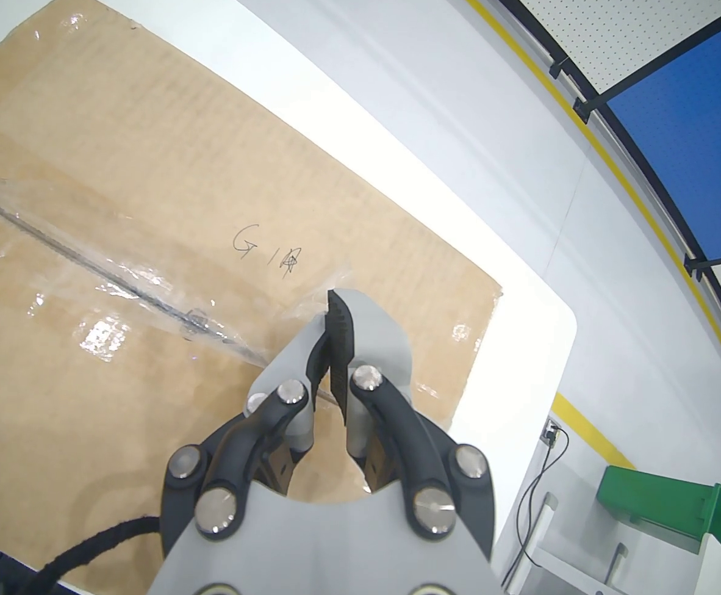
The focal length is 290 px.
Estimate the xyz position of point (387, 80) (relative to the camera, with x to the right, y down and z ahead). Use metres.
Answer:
(0.113, -0.917, 1.241)

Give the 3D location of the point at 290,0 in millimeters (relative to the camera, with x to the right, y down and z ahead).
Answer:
(-282, -1202, 1113)

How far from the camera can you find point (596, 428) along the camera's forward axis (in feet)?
4.771

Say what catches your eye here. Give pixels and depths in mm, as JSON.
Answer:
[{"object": "green bin", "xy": [654, 498], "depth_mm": 1227}]

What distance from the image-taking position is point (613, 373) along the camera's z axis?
1576 millimetres

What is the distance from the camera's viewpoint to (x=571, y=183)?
166.1cm

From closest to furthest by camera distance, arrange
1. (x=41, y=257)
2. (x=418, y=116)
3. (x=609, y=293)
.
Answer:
(x=41, y=257) < (x=418, y=116) < (x=609, y=293)

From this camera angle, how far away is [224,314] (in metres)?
0.140

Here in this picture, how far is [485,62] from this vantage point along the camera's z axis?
1532mm

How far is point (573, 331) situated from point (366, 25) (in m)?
1.497

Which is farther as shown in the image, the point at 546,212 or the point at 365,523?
the point at 546,212

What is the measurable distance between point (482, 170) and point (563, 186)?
0.592 metres

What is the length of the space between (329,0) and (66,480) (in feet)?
5.683

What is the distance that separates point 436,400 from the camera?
0.581 feet

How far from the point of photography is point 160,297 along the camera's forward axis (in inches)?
5.11

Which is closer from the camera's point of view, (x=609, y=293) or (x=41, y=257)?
(x=41, y=257)

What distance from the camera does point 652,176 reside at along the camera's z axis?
1.931 metres

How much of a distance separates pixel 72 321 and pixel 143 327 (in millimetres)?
28
